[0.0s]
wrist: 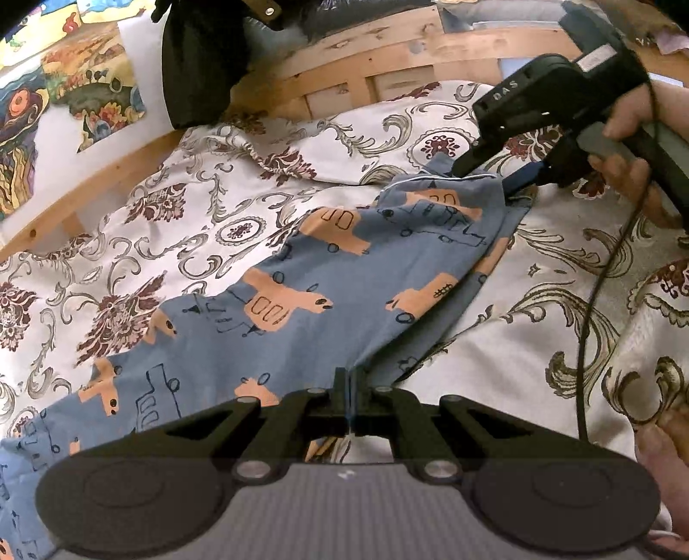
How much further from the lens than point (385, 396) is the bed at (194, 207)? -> 39.6 centimeters
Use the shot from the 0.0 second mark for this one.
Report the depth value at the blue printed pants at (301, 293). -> 23.5 centimeters
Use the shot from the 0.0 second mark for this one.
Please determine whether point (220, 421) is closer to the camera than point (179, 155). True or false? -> true
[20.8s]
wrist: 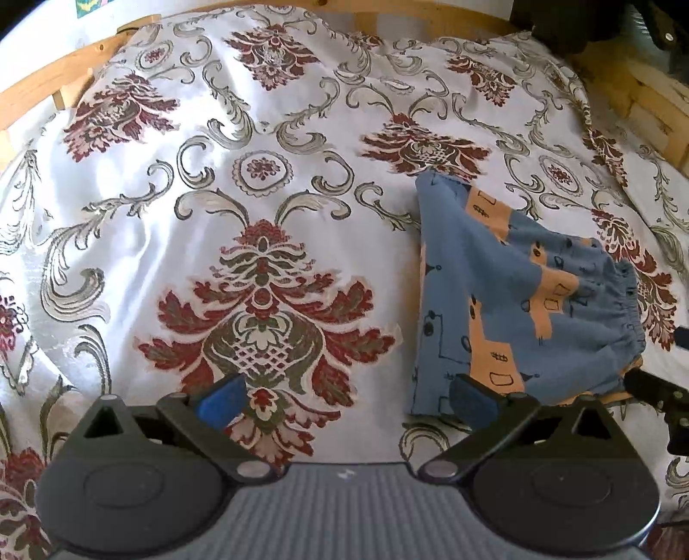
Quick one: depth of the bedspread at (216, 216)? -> 25.3 centimeters
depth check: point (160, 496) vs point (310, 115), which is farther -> point (310, 115)
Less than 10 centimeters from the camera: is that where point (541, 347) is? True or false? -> false
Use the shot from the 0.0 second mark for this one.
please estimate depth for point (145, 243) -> 44.9 centimeters
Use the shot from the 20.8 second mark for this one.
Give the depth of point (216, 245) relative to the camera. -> 24.0 centimeters
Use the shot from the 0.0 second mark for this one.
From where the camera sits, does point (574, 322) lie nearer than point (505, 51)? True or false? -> true
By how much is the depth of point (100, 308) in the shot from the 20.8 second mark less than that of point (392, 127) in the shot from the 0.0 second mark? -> 21.8 centimeters
